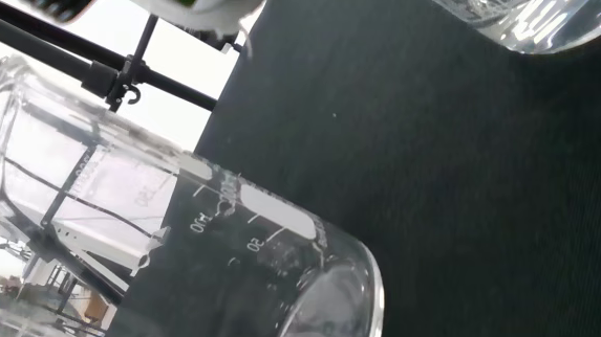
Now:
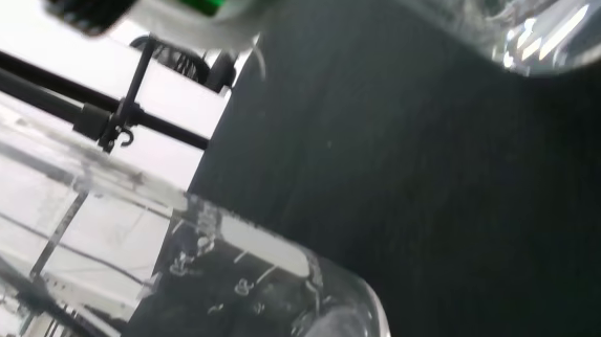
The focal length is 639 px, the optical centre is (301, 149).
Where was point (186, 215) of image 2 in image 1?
[210, 183]
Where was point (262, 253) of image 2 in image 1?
[273, 217]
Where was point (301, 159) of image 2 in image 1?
[306, 127]
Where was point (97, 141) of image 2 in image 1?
[104, 98]
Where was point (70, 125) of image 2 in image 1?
[79, 81]
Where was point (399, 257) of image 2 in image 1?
[394, 223]
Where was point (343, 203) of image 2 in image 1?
[345, 171]
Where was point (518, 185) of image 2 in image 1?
[502, 163]
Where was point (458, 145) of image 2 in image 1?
[452, 124]
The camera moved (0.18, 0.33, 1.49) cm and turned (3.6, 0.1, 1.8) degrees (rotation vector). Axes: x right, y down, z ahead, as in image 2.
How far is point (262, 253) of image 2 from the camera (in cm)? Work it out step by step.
Same point in image 1: (273, 217)
Lens distortion: small
Without the rotation = (273, 217) rotated by (-3.6, -0.1, -1.8) degrees = (274, 259)
Shift in x = 274 - 262 = 12 px
Pixels from centre = 274 - 301 = -27 px
Depth = (focal length * move right - pixels from centre * move ahead) / shift = (639 * 0.18 - (-27) * 1.49) / 12 = (115.02 - (-40.23)) / 12 = 155.25 / 12 = 12.9 cm
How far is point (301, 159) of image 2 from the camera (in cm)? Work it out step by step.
Same point in image 1: (306, 127)
Lens distortion: small
Without the rotation = (306, 127) rotated by (-3.6, -0.1, -1.8) degrees = (305, 167)
Shift in y = 167 - 159 = 8 px, too small to triangulate
Estimated depth ≈ 25.3 cm
